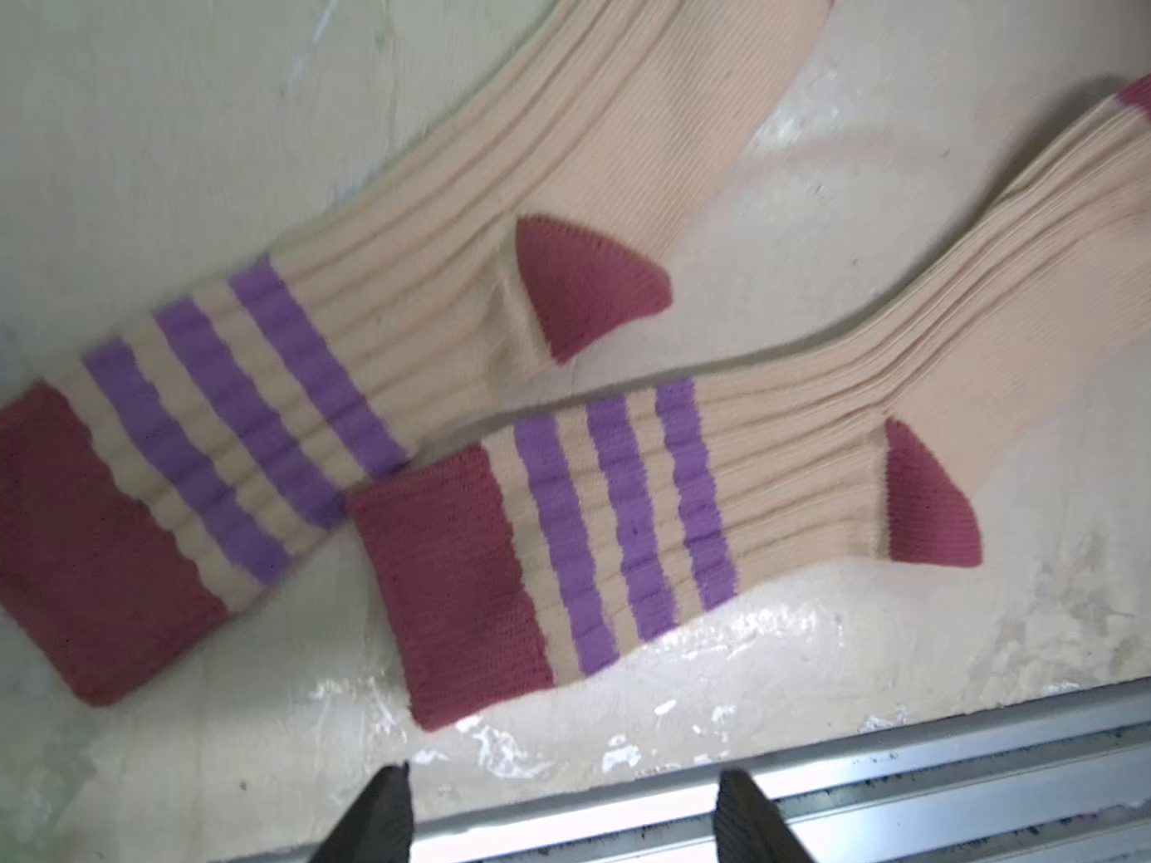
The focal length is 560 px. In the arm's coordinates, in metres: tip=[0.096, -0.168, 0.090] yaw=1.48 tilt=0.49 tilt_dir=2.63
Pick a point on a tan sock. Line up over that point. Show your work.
Tan sock: pixel (585, 531)
Spot straight below the gripper: (527, 656)
Error right in the image ≈ 0.019 m
Error up in the image ≈ 0.036 m
Image right, in the arm's axes = (cos(yaw), sin(yaw)) = (cos(1.48), sin(1.48)) = (0.091, 0.996)
Image up, in the arm's axes = (-sin(yaw), cos(yaw)) = (-0.996, 0.091)
Move = error right × image right + error up × image up = 0.019 × (0.091, 0.996) + 0.036 × (-0.996, 0.091) = (-0.034, 0.022) m
Target = tip + move = (0.096, -0.168) + (-0.034, 0.022) = (0.062, -0.146) m
Length of the move = √((-0.034)² + 0.022²) = 0.040 m
Lined up already (within 0.02 m)? 0.040 ≥ 0.02, so no
